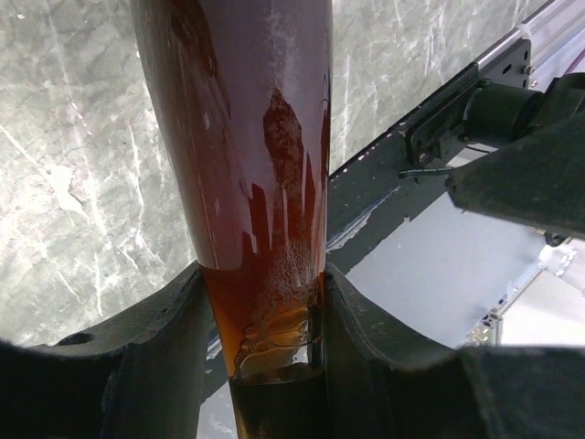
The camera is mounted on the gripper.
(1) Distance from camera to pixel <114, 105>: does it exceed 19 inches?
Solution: No
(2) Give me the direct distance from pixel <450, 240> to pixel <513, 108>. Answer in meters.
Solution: Approximately 0.205 meters
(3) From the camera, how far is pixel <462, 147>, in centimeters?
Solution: Approximately 44.7 centimeters
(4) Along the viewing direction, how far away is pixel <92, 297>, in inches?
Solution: Approximately 10.8 inches
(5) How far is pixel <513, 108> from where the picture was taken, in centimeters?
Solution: Approximately 38.2 centimeters
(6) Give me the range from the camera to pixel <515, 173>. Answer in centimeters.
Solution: Approximately 12.9 centimeters
